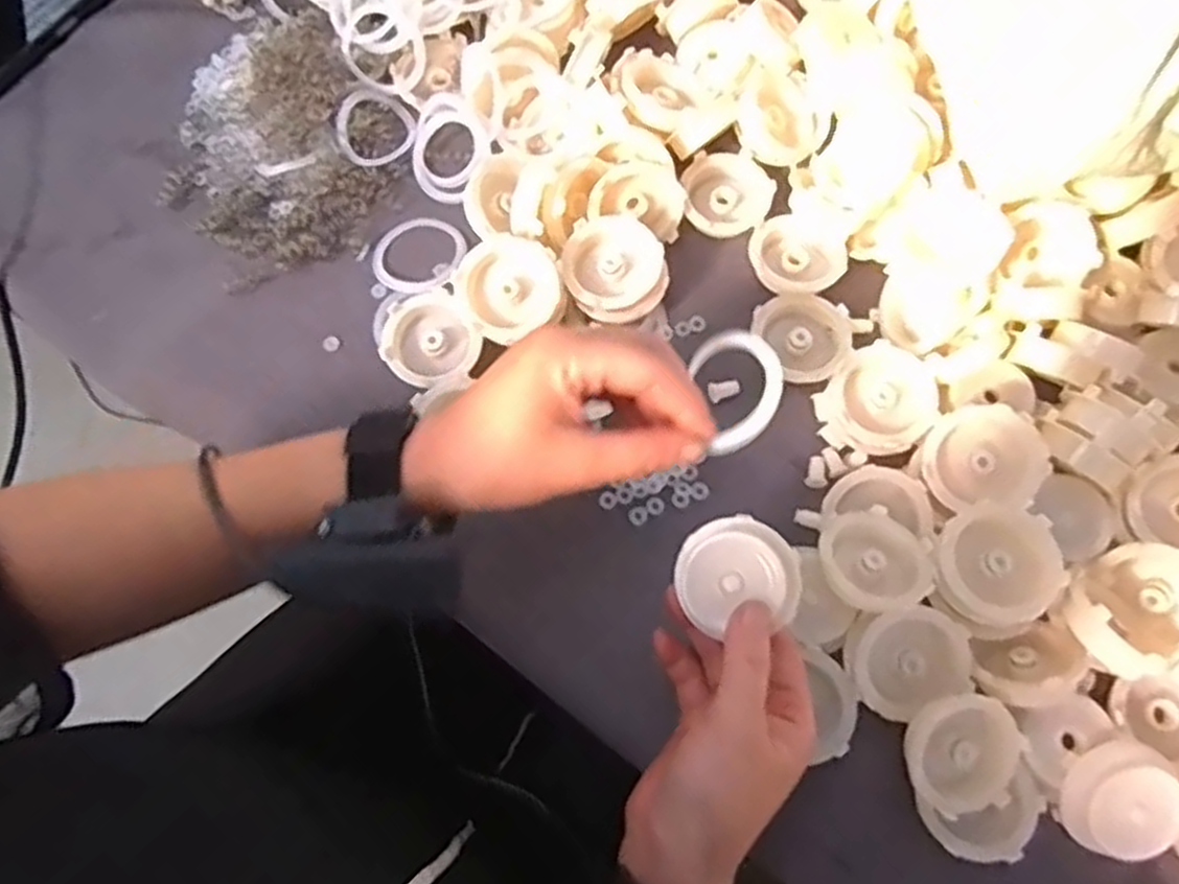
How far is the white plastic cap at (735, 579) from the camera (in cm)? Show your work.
Edge pixels: (673, 578), (801, 578)
Actual span ~ 5.8 cm
Apparent span = 801 - 673 = 128 px
Focal length ~ 830 px
Distance = focal length * actual span / apparent span = 830 * 5.8 / 128 = 37.6 cm
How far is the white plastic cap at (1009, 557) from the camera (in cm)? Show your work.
Edge pixels: (938, 574), (1068, 574)
Actual span ~ 6.1 cm
Apparent span = 1068 - 938 = 130 px
Distance = focal length * actual span / apparent span = 830 * 6.1 / 130 = 38.9 cm
